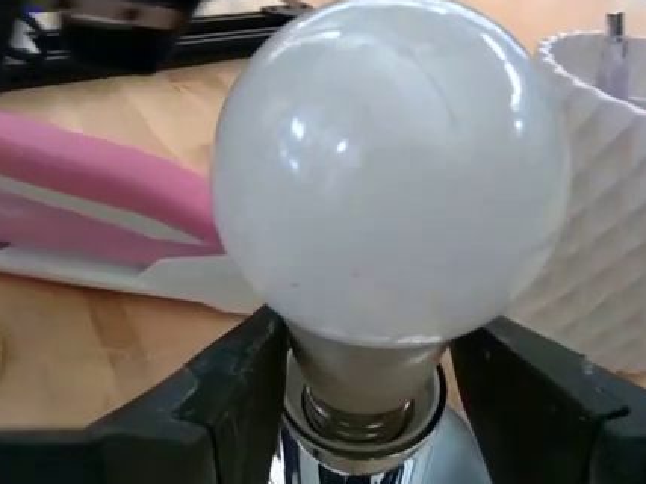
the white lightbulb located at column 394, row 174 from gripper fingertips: 6 centimeters
